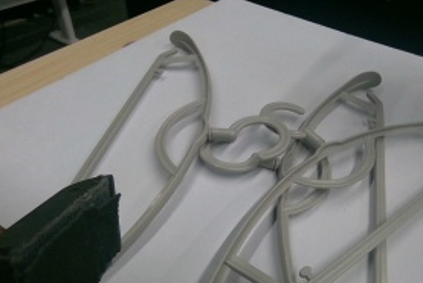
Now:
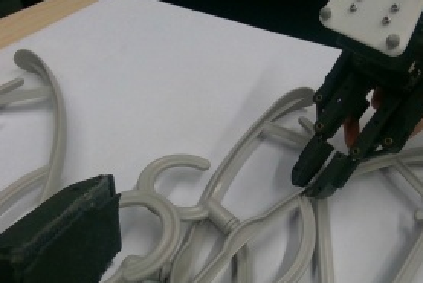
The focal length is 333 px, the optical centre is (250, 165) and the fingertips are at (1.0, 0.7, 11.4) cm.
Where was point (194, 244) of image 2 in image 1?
[294, 154]
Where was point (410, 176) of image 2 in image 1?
out of view
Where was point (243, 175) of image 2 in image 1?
[327, 120]
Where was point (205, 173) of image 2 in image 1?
[301, 116]
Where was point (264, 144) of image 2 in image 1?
[341, 106]
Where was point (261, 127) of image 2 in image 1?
[339, 95]
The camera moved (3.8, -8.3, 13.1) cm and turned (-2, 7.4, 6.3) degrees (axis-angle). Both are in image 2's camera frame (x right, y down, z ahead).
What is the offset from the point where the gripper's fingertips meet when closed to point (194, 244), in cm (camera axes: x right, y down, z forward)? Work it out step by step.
Same point in image 1: (294, 154)
Lens distortion: small
Corrected for the turn = (294, 154) rotated by (2, -7.4, -6.3) degrees = (249, 140)
Parallax in y = 140 - 244 = -104 px
Pixels from centre = 140 - 165 = -25 px
Depth = (focal length * move down - pixels from centre * move ahead) / parallax = (333 * (-8.3) - (-25) * 13.1) / (-104) = (-2763.9 - (-327.5)) / (-104) = -2436.4 / (-104) = 23.4 cm
Right of the camera = (x - centre x) * depth / focal length = (194 - 250) * 23.4 / 333 = -3.9 cm
Down from the camera = (y - centre y) * depth / focal length = (244 - 165) * 23.4 / 333 = 5.6 cm
Offset = (right, down, depth) - fingertips = (-3.9, 5.6, 23.4) - (1.0, 0.7, 11.4) = (-4.9, 4.9, 12.0) cm
Would closing now pinch that exact spot? no
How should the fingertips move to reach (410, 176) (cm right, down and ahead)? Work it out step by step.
Same point in image 1: out of view, so can't triangulate
Depth: about 29.7 cm
Right of the camera = (x - centre x) * depth / focal length = (410 - 250) * 29.7 / 333 = 14.3 cm
Down from the camera = (y - centre y) * depth / focal length = (176 - 165) * 29.7 / 333 = 1.0 cm
Offset = (right, down, depth) - fingertips = (14.3, 1.0, 29.7) - (1.0, 0.7, 11.4) = (13.3, 0.3, 18.3) cm
Would closing now pinch that exact spot? no
